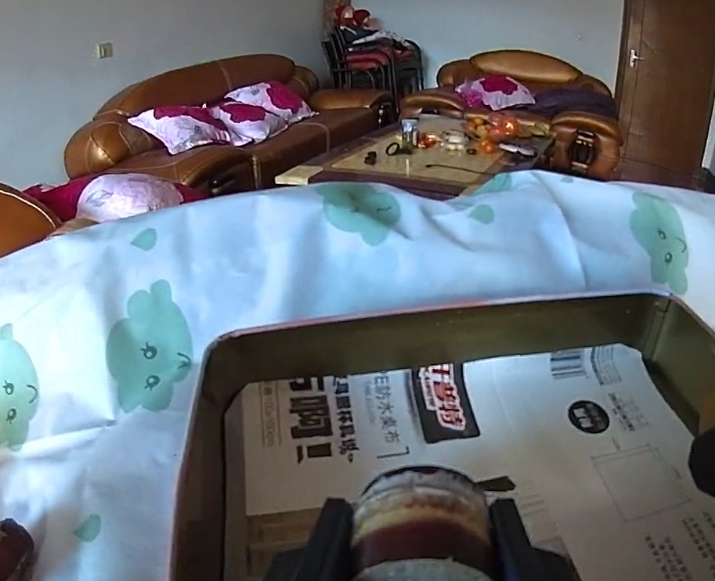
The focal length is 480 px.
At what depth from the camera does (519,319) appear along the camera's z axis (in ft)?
0.612

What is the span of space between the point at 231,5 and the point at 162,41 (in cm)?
72.1

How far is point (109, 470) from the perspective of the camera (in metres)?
0.166

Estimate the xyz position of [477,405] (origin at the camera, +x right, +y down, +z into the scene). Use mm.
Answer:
(49, 47, 189)

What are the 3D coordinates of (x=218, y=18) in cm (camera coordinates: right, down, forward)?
(-101.8, -196.8, 291.3)

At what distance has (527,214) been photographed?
0.781 ft

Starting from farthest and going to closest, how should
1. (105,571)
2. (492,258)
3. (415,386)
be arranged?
(492,258) → (415,386) → (105,571)

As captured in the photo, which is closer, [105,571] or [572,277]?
[105,571]

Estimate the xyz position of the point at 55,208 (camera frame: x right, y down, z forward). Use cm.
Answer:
(-84.3, -27.2, 114.1)

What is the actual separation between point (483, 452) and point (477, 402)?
0.082 feet

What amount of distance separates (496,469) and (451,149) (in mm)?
1795

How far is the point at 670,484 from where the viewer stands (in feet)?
0.476

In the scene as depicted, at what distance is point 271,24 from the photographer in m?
3.407

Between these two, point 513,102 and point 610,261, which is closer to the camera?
point 610,261

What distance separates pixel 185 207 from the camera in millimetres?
237

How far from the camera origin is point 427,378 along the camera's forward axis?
197mm

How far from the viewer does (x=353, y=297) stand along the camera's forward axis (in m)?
0.222

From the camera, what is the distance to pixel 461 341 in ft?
0.625

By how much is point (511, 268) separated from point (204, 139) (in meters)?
2.217

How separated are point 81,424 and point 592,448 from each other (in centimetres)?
23.0

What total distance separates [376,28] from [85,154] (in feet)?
8.890

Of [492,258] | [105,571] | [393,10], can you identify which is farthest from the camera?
[393,10]
